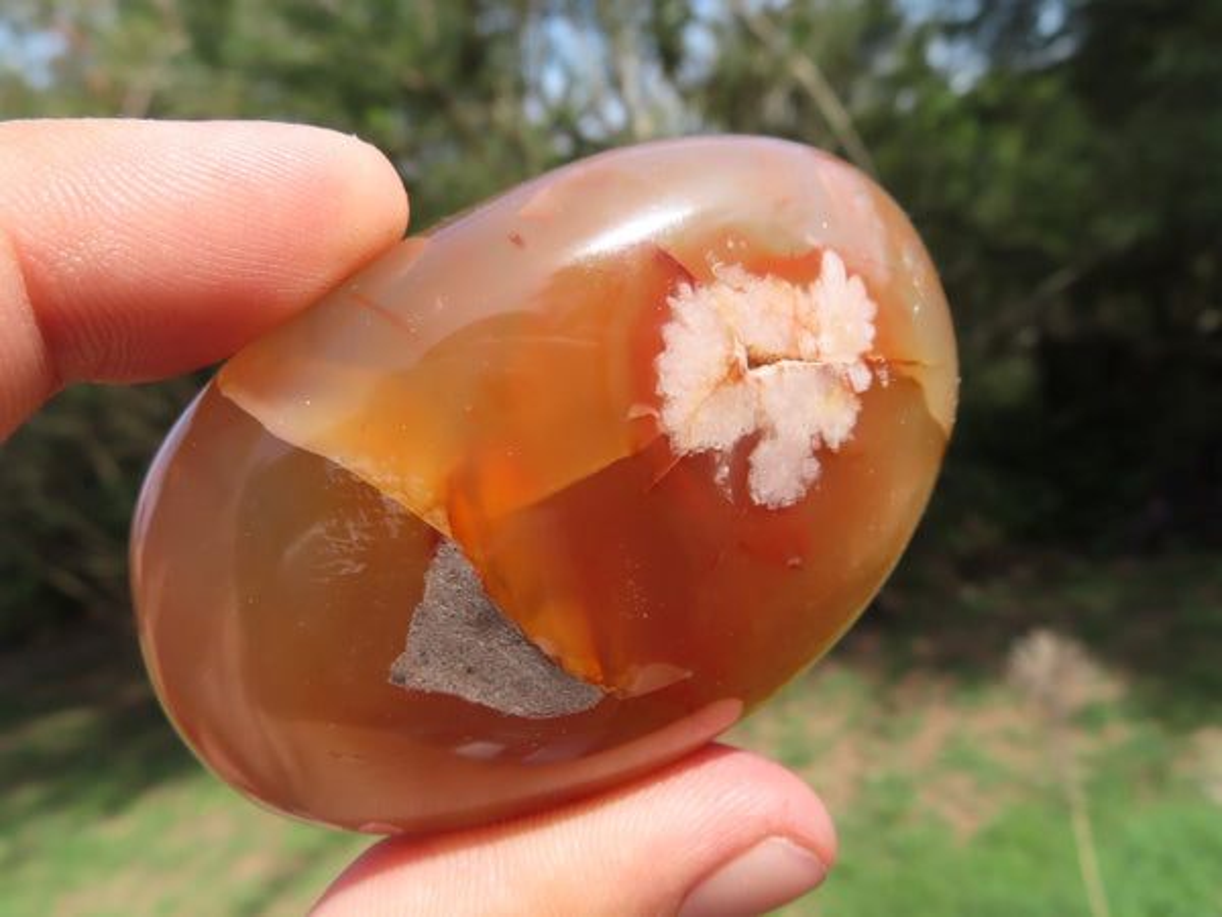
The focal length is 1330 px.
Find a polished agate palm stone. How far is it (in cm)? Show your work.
Position in the image: (548, 488)
Edges: (170, 708), (927, 261)
Apparent size = √((927 − 170)² + (708 − 261)²) = 879 px
True size ≈ 6.1 cm
Depth = focal length × true size ÷ apparent size = 1330 × 6.1 ÷ 879 = 9.2 cm
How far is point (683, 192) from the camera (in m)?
0.095
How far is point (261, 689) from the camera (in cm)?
9.2
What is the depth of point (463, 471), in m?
0.090
